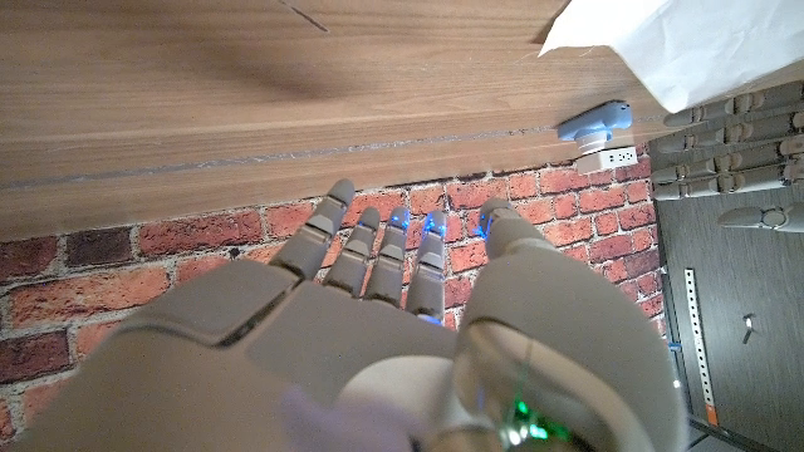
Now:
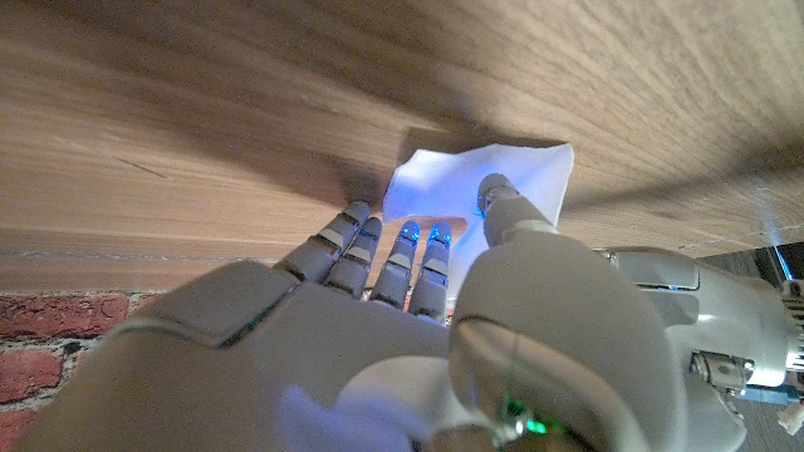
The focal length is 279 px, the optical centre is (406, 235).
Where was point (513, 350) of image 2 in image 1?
moved
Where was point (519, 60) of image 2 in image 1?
out of view
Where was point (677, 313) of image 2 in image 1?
out of view
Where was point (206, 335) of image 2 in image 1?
on the gripper
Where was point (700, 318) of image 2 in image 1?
out of view
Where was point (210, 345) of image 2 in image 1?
on the gripper
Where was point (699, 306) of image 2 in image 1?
out of view
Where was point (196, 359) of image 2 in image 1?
on the gripper
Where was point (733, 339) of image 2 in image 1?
out of view
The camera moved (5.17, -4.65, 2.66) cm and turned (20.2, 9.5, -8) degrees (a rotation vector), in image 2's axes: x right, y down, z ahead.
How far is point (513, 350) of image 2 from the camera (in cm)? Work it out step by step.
Match in image 1: it moved, so can't triangulate
Depth by eye ≈ 4.9 cm
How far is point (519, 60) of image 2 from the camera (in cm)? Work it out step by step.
Match in image 1: out of view, so can't triangulate
Depth by eye ≈ 8.5 cm
